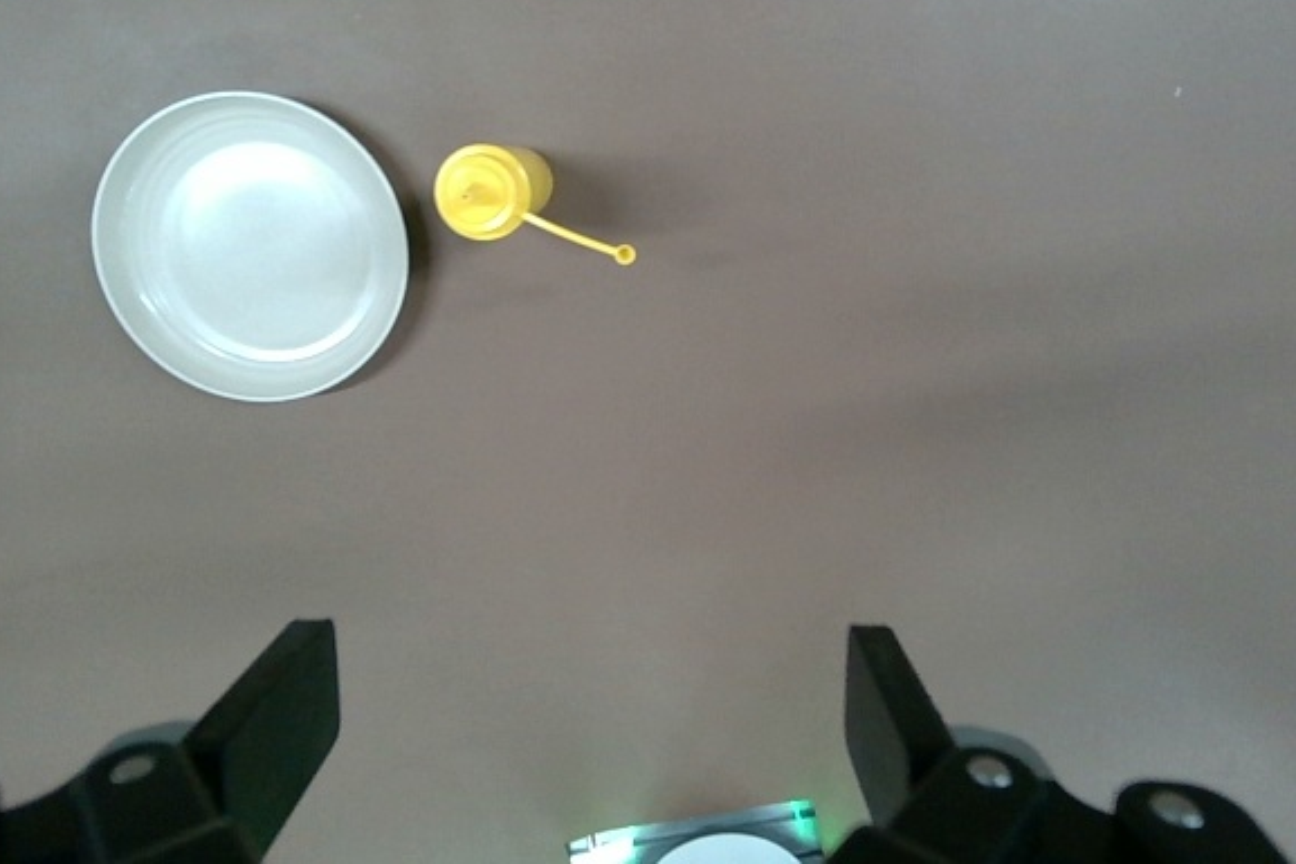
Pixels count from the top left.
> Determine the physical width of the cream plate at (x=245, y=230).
Roughly 19.8 cm
